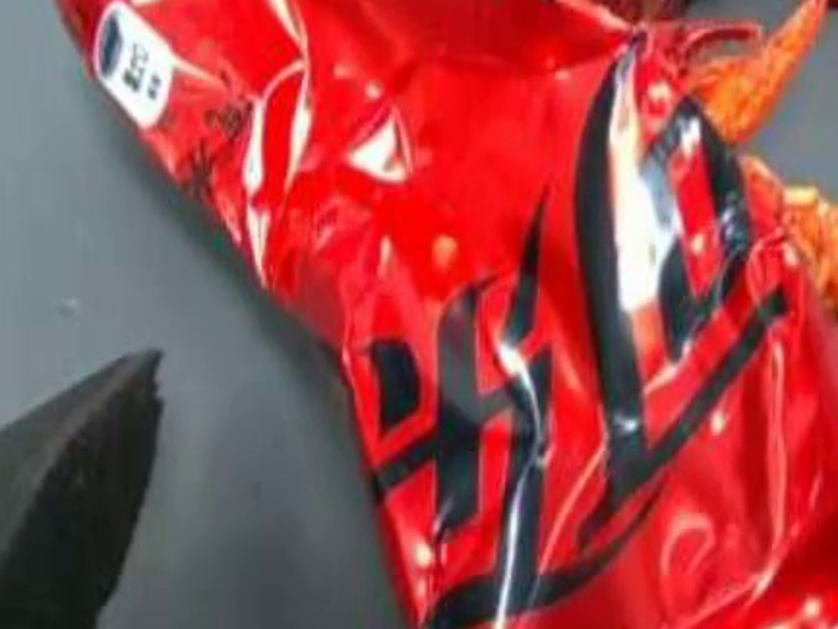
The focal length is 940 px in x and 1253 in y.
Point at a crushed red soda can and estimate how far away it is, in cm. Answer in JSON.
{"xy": [624, 451], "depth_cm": 10.0}
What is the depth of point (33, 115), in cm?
16.2
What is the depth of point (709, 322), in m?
0.101
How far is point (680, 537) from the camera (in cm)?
9.6
